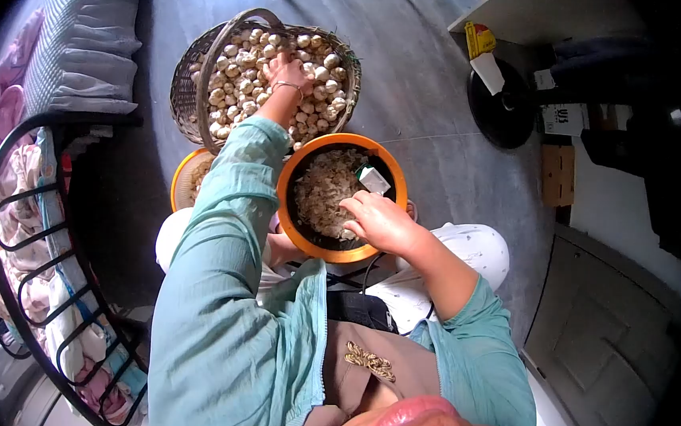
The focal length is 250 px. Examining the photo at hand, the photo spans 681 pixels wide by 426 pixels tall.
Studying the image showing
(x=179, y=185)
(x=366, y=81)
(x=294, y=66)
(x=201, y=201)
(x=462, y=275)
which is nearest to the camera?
(x=201, y=201)

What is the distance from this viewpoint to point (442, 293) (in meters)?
0.33

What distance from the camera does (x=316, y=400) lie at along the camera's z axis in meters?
0.13

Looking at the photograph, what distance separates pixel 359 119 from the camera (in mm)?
700

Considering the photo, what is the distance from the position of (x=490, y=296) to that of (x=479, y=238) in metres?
0.11

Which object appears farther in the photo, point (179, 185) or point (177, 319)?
point (179, 185)

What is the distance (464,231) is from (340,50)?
0.49 m

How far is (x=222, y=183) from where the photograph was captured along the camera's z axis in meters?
0.25

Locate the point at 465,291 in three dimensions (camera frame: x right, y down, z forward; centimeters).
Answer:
(19.4, 11.7, 32.8)

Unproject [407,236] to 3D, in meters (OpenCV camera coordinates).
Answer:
(0.095, 0.033, 0.336)

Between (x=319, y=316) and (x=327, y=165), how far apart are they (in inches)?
15.37

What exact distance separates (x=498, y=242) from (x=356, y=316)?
0.911 ft

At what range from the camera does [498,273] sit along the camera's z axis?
36.0 centimetres

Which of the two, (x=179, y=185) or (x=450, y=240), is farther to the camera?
(x=179, y=185)

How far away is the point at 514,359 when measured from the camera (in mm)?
217

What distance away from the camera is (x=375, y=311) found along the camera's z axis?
16.06 inches

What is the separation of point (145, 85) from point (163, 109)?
14.4 cm

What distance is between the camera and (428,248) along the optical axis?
33.1cm

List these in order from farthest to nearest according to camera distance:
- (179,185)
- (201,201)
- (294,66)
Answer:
(179,185) → (294,66) → (201,201)

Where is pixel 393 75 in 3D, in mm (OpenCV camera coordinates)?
(170, -431, 667)

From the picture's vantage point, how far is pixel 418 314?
1.342 ft

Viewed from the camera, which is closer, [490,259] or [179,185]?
[490,259]

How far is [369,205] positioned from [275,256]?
0.28 meters
